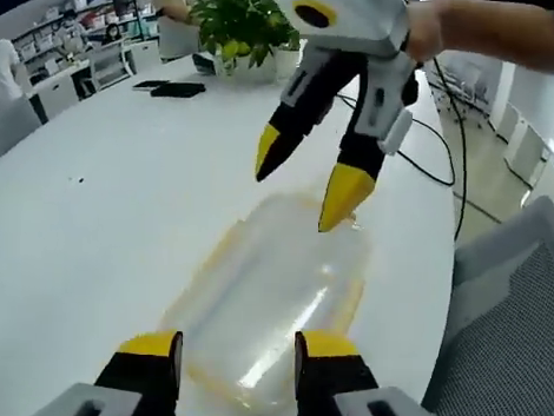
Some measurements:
Question: How far does the white table at (78,244) lie from the point of view of this shot, in inches? No need to be exact. Number only.
Answer: 10

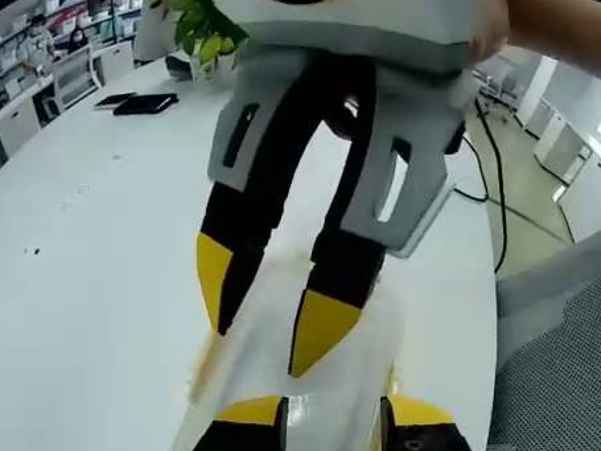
Question: How far does the yellow latch at (200,367) lie from the point of view of this shot, in inches? No need to be exact. Number only.
Answer: 8

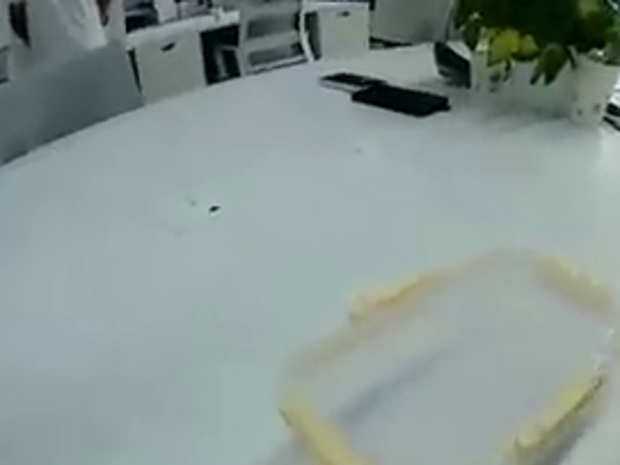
Question: How far does the big white round table at (69,342) lie from the point of view of this shot, in inches? No need to be exact. Number only.
Answer: 14

